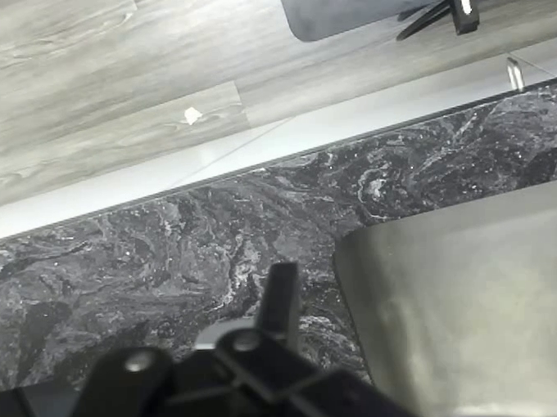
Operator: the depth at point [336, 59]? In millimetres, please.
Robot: 1397 mm
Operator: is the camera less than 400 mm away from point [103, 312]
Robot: no
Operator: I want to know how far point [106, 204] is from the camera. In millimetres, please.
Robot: 710 mm
